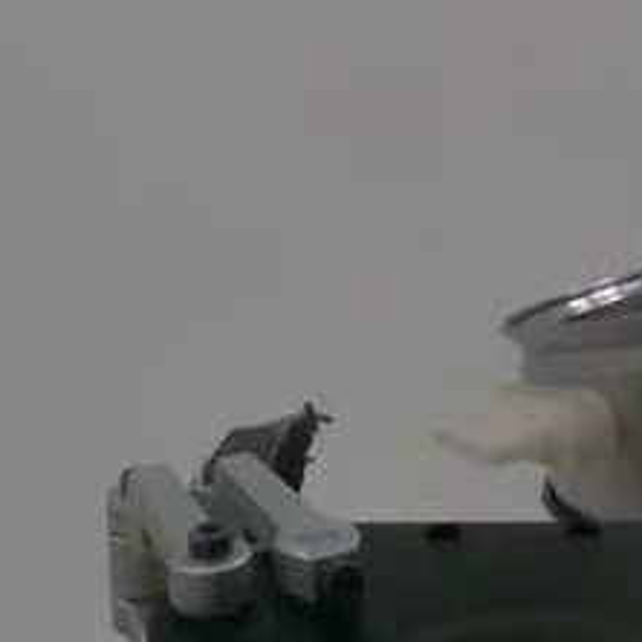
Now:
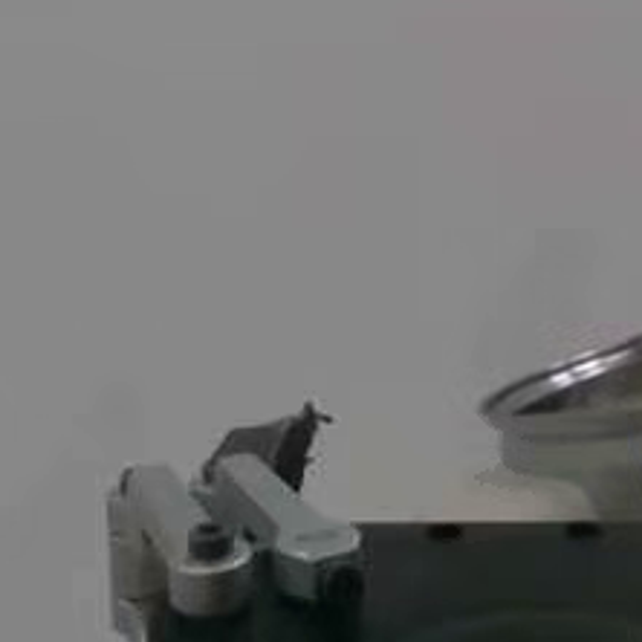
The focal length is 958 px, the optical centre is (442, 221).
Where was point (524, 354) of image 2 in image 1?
[543, 289]
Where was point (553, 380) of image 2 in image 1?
[571, 305]
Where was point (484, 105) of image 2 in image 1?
[504, 43]
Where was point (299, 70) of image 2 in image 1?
[321, 6]
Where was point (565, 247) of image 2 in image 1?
[584, 184]
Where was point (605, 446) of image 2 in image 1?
[623, 353]
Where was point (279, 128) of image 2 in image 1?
[301, 64]
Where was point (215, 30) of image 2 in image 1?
out of view
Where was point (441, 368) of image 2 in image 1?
[460, 302]
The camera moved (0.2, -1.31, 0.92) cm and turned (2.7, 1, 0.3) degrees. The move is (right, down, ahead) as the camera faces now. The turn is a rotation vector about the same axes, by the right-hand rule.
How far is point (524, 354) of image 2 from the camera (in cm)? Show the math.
In image 1: (543, 289)
Lens distortion: small
Corrected for the turn = (543, 289) rotated by (-2.7, -1, -0.3) degrees = (527, 334)
Shift in y = 334 - 354 = -20 px
Pixels from centre = 334 - 221 = 113 px
Depth = (focal length × move down - pixels from centre × move ahead) / shift = (958 × (-1.31) - 113 × 0.92) / (-20) = (-1254.98 - 103.96) / (-20) = -1358.94 / (-20) = 67.9 cm
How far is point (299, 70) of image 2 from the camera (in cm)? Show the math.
In image 1: (321, 6)
Lens distortion: small
Corrected for the turn = (321, 6) rotated by (-2.7, -1, -0.3) degrees = (304, 53)
Shift in y = 53 - 70 = -17 px
Pixels from centre = 53 - 221 = -168 px
Depth = (focal length × move down - pixels from centre × move ahead) / shift = (958 × (-1.31) - (-168) × 0.92) / (-17) = (-1254.98 - (-154.56)) / (-17) = -1100.42 / (-17) = 64.7 cm
